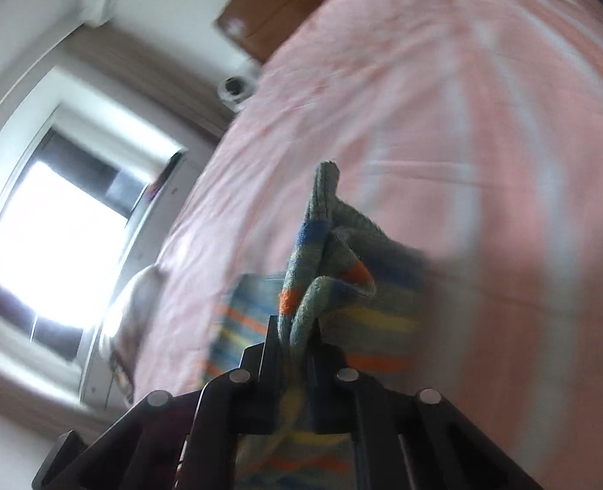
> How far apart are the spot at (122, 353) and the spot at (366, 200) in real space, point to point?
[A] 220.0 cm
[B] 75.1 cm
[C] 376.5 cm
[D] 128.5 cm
B
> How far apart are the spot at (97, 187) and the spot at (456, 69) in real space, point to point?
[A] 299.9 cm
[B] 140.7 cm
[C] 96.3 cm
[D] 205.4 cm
A
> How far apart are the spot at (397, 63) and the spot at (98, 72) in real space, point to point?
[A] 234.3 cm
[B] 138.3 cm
A
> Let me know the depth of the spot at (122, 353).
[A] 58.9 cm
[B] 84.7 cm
A
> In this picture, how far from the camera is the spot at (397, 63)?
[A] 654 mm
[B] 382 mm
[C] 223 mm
B
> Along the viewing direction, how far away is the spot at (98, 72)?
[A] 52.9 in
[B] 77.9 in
A
